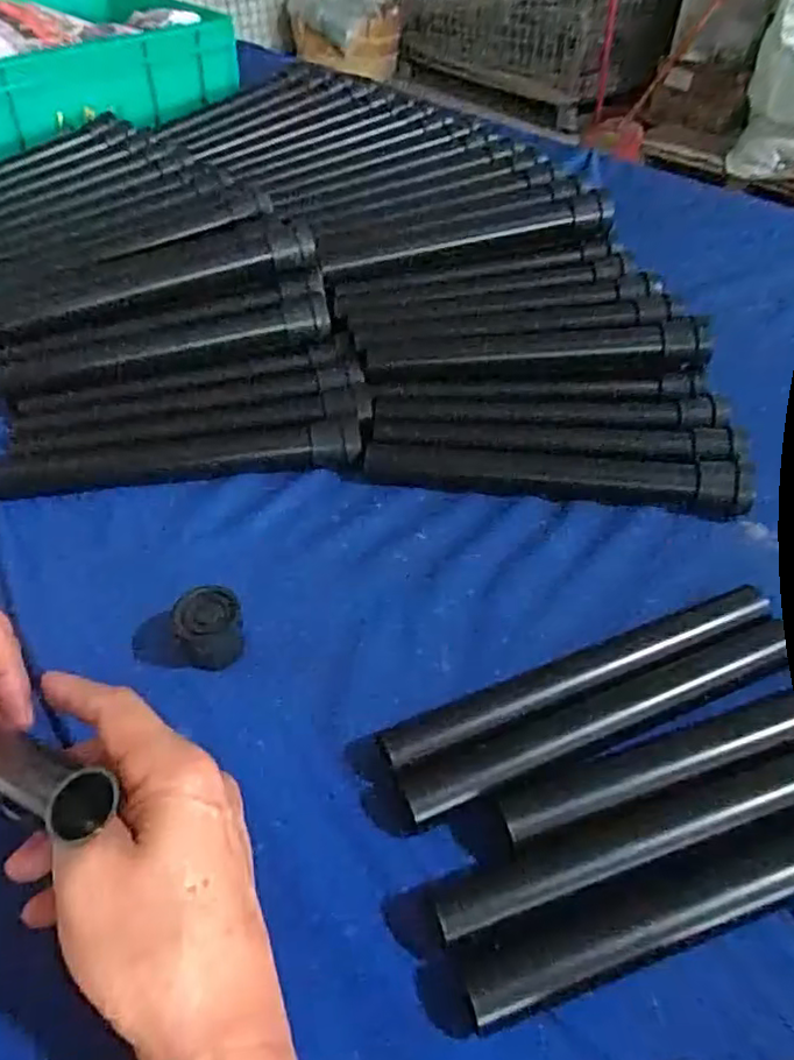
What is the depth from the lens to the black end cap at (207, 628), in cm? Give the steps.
Edges: (207, 585), (207, 671)
Real span across the line of sight ≈ 4.6 cm
Span in the image = 671 − 585 = 86 px
Focal length ≈ 710 px
Distance = focal length × real span / span in the image = 710 × 4.6 / 86 = 38.0 cm
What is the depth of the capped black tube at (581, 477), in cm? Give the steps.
Edges: (362, 472), (751, 492)
Real span across the line of sight ≈ 25.6 cm
Span in the image = √((751 − 362)² + (492 − 472)²) = 390 px
Distance = focal length × real span / span in the image = 710 × 25.6 / 390 = 46.6 cm
